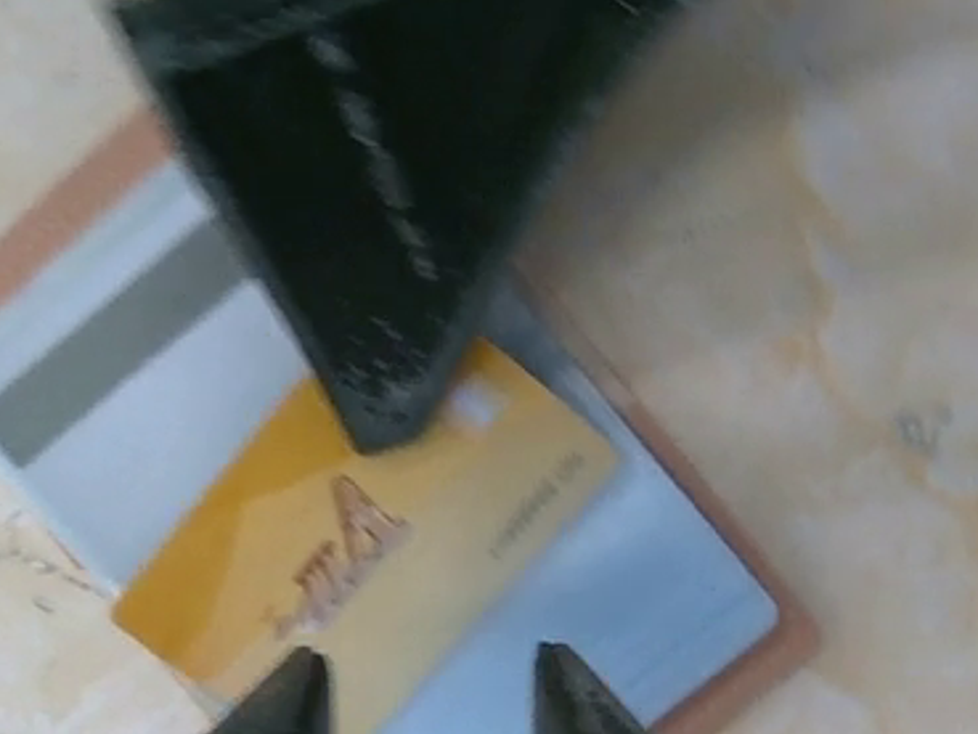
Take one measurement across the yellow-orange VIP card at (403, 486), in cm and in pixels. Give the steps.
Physical size: about 8.4 cm
Opposite edges: (214, 692), (515, 364)
Apparent size = sqrt((515 - 214)^2 + (692 - 364)^2) = 445 px
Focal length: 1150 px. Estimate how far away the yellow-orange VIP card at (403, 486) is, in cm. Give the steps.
Depth = focal length * physical size / apparent size = 1150 * 8.4 / 445 = 21.7 cm
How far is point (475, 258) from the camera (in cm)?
16.9
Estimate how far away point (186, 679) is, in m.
0.22
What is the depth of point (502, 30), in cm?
14.5
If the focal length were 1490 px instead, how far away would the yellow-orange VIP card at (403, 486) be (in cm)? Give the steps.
Depth = focal length * physical size / apparent size = 1490 * 8.4 / 445 = 28.1 cm
